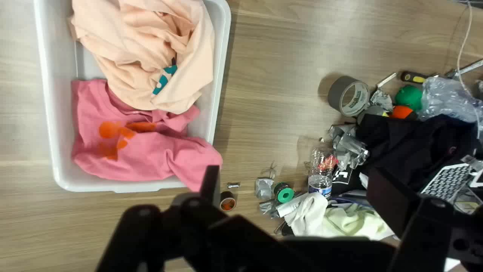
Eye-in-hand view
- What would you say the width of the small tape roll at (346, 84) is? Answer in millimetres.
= 99
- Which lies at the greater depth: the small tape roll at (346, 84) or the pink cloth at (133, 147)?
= small tape roll
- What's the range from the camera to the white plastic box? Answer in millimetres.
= 464
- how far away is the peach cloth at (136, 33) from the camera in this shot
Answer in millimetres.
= 417
